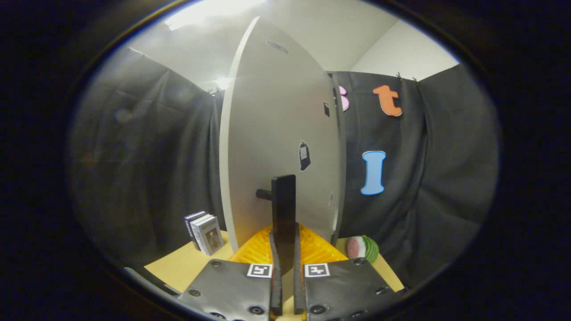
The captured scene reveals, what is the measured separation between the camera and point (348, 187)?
87.2 cm

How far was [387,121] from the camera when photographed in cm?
75.9

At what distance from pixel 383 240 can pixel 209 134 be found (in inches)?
68.08

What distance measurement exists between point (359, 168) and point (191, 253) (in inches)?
46.62

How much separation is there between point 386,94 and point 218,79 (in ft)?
6.330

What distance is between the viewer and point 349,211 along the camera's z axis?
2.899 feet

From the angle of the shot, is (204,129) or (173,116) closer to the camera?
(173,116)

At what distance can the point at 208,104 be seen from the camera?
1.033 meters

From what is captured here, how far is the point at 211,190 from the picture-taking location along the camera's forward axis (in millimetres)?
1001

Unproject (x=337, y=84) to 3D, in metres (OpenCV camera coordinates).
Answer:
(0.166, -0.321, 0.407)

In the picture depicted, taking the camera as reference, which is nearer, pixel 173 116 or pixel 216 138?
pixel 173 116

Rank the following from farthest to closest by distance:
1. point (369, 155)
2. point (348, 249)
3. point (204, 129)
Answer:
point (204, 129) → point (369, 155) → point (348, 249)

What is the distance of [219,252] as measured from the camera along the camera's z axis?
2.067ft

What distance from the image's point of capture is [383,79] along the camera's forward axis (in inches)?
28.43

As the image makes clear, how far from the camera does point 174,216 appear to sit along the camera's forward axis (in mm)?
692

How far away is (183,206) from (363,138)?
1.303m

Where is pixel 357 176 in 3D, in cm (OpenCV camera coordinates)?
(43.0, 7.6, 85.2)

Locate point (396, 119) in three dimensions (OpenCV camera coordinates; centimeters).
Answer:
(72.3, -36.2, 73.5)

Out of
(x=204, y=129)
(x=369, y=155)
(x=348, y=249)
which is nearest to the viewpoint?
(x=348, y=249)

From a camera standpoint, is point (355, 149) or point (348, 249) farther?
point (355, 149)

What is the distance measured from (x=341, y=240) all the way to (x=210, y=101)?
1.633 m

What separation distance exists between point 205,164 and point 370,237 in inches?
56.15

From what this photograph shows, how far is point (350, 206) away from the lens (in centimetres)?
88.0
